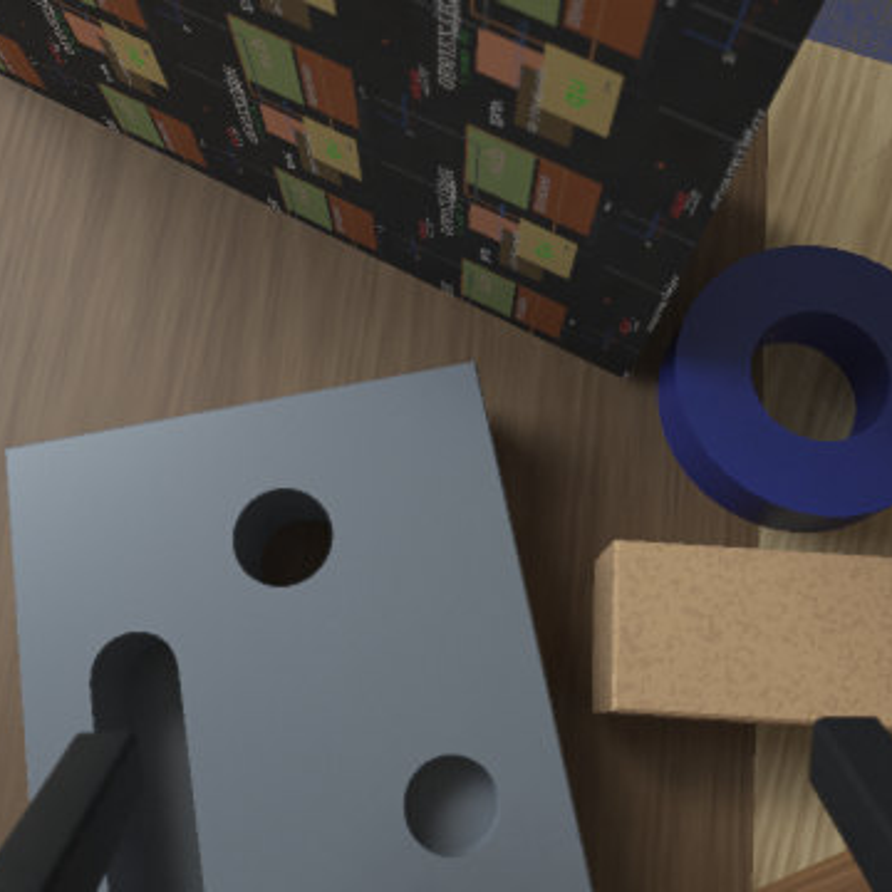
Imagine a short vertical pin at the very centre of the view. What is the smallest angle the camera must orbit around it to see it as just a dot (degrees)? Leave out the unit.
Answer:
16
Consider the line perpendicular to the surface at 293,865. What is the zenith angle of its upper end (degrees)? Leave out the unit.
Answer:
0
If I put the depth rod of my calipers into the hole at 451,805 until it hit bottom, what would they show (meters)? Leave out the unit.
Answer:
0.010
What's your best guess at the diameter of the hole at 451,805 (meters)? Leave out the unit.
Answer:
0.018
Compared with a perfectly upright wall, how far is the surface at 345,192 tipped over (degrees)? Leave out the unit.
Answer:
0
